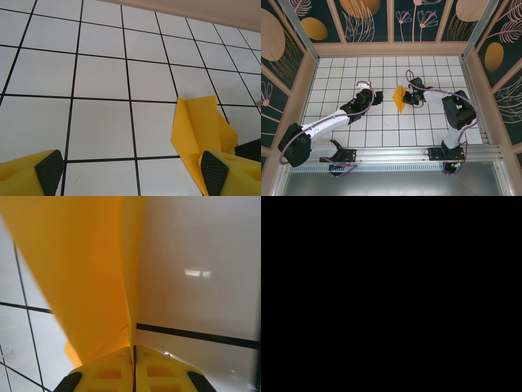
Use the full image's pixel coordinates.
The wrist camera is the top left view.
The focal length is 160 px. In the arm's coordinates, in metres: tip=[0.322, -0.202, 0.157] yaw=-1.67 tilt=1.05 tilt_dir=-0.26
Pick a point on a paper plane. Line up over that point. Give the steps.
Paper plane: at (200, 124)
Where the gripper would land: (101, 181)
Gap right in the picture: about 0.159 m
Gap up in the picture: about 0.091 m
Picture right, in the arm's axes = (cos(yaw), sin(yaw)) = (cos(-1.67), sin(-1.67)) = (-0.099, -0.995)
Picture up, in the arm's axes = (-sin(yaw), cos(yaw)) = (0.995, -0.099)
Move = gap right * picture right + gap up * picture up = 0.159 * (-0.099, -0.995) + 0.091 * (0.995, -0.099) = (0.075, -0.167) m
Goal = tip + move = (0.322, -0.202) + (0.075, -0.167) = (0.397, -0.369) m
Length of the move = sqrt(0.075^2 + (-0.167)^2) = 0.183 m
Lined up to begin with (within 0.02 m)? 0.183 >= 0.02, so no
